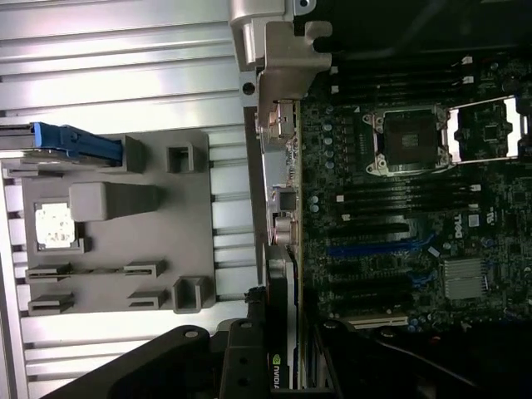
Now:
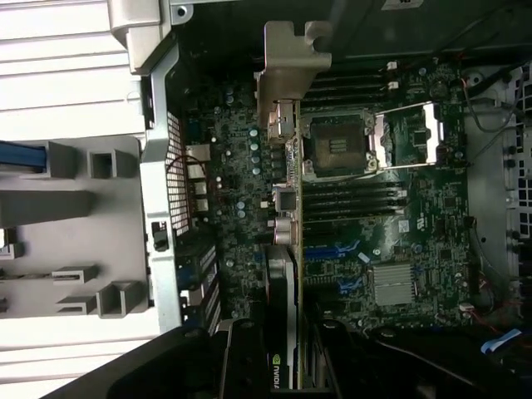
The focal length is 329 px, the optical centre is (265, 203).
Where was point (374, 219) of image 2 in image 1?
[445, 213]
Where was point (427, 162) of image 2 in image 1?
[507, 156]
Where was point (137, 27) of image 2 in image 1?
[260, 18]
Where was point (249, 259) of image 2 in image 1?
[321, 254]
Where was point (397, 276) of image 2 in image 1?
[467, 270]
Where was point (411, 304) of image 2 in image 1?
[480, 298]
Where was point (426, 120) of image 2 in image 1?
[505, 114]
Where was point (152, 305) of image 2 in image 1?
[220, 300]
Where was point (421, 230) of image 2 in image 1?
[491, 225]
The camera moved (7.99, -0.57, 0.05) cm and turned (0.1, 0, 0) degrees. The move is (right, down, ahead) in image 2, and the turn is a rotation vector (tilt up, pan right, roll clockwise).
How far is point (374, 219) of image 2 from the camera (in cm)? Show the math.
In image 1: (445, 213)
Lens distortion: small
With the camera's turn undone = (445, 213) rotated by (-0.1, 0, 0) degrees = (445, 214)
Shift in x = 445 - 374 = 71 px
Pixels from centre = 445 - 265 = 180 px
Depth = (focal length · move right - pixels from centre · move ahead) / shift = (329 · 7.99 - 180 · 0.05) / 71 = (2628.71 - 9) / 71 = 2619.71 / 71 = 36.9 cm
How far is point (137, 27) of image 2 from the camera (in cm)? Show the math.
In image 1: (260, 18)
Lens distortion: small
With the camera's turn undone = (260, 18) rotated by (-0.1, 0, 0) degrees = (260, 19)
Shift in x = 260 - 137 = 123 px
Pixels from centre = 260 - 265 = -5 px
Depth = (focal length · move right - pixels from centre · move ahead) / shift = (329 · 7.99 - (-5) · 0.05) / 123 = (2628.71 - (-0.25)) / 123 = 2628.96 / 123 = 21.4 cm
